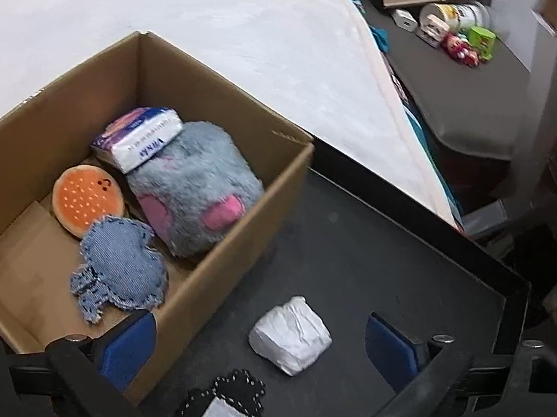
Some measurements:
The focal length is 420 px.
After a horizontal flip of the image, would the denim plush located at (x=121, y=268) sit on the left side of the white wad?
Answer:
no
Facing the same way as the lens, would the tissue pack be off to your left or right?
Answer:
left
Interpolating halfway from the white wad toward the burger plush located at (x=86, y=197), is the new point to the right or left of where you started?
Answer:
left
